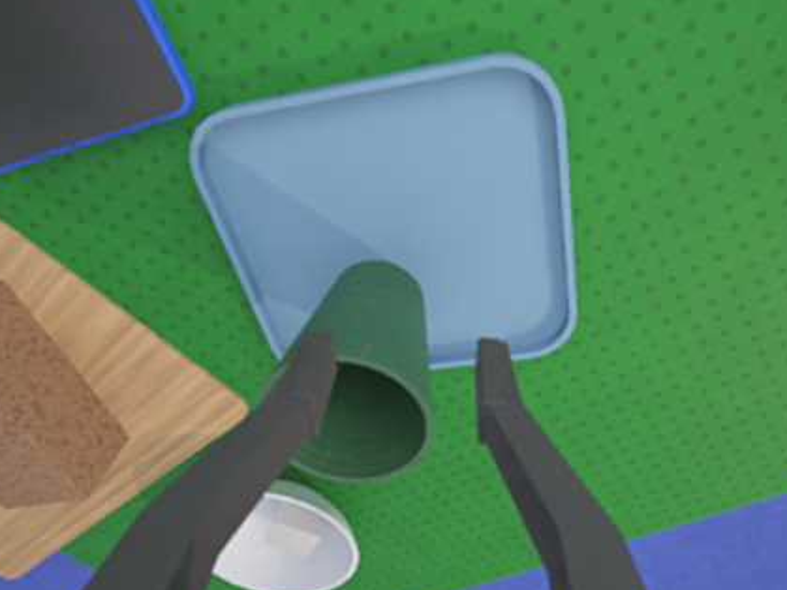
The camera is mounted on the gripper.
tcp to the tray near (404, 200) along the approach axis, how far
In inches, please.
4 in
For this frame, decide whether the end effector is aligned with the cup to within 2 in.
nope
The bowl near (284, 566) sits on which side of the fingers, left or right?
left
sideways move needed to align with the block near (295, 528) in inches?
4 in left
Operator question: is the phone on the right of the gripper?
nope
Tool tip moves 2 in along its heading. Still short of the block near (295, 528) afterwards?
yep
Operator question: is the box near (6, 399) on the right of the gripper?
nope
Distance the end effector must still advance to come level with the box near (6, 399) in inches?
3 in
